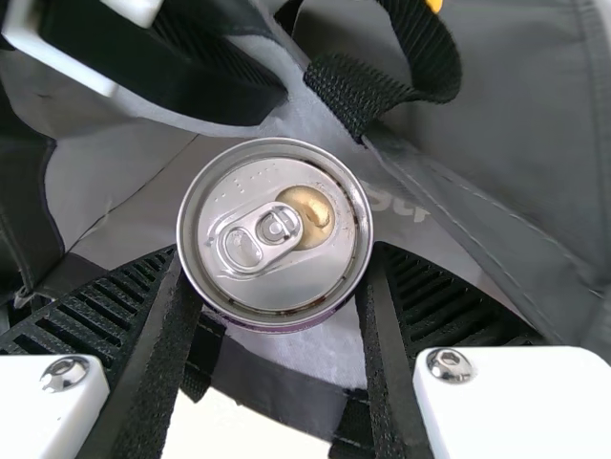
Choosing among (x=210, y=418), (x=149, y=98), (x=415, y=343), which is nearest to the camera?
(x=415, y=343)

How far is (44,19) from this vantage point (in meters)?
0.115

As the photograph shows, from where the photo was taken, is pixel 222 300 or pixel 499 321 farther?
pixel 222 300

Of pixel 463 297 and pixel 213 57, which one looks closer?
pixel 463 297

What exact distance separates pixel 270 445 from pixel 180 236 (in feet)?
0.898

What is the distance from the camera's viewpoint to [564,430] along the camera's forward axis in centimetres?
5.2

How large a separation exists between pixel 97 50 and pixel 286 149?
0.241 feet

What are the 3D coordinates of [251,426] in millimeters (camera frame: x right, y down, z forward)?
(-47, 169, 320)

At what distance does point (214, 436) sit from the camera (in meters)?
0.324

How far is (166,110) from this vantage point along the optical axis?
0.145m

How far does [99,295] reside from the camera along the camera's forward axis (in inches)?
3.51

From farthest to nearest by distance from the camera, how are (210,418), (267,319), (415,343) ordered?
(210,418) > (267,319) > (415,343)

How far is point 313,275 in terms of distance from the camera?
0.102 m

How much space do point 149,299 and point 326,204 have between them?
5.2cm

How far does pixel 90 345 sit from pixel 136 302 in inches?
0.65

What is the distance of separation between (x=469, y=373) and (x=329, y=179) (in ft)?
0.200

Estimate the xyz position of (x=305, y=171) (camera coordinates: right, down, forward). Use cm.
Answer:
(0.0, -1.6, 10.6)

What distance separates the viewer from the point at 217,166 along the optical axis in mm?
107

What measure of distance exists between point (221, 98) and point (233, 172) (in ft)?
0.176

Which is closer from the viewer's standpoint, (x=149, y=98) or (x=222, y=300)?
(x=222, y=300)

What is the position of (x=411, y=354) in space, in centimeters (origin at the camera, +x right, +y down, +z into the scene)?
(2.1, 2.5, 7.4)

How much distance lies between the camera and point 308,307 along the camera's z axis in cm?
10.2

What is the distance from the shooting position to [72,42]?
0.119 meters
